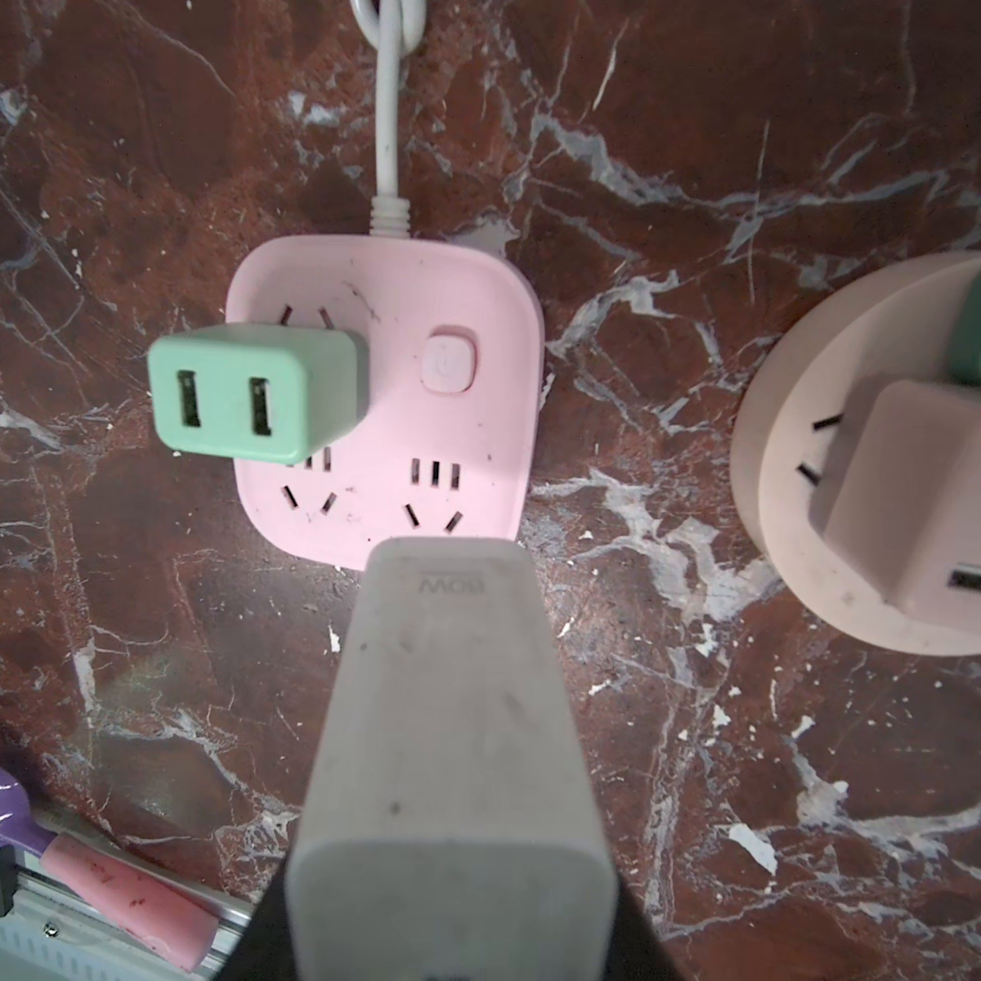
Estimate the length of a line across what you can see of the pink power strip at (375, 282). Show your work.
Actual span ≈ 8.7 cm
Opposite edges: (228, 293), (520, 273)
Apparent span = √((520 − 228)² + (293 − 273)²) = 293 px
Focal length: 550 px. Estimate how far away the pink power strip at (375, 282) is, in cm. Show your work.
Depth = focal length × actual span ÷ apparent span = 550 × 8.7 ÷ 293 = 16.3 cm
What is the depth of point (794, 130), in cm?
15.0
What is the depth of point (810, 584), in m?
0.159
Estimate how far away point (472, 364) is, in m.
0.157
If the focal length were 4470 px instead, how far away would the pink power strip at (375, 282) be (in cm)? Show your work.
Depth = focal length × actual span ÷ apparent span = 4470 × 8.7 ÷ 293 = 132.7 cm
